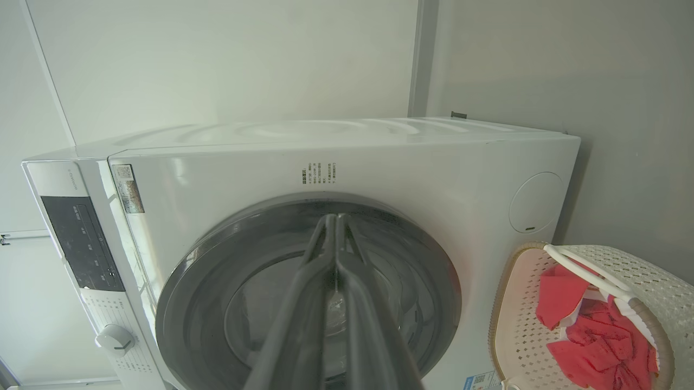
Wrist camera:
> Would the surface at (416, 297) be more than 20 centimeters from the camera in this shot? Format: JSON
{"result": true}
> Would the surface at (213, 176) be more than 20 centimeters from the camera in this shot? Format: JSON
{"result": true}
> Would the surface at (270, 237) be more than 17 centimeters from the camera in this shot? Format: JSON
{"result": true}
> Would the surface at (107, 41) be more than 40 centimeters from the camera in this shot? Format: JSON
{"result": true}
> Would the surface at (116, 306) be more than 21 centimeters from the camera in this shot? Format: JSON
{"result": true}
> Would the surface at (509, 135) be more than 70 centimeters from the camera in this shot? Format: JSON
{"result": false}
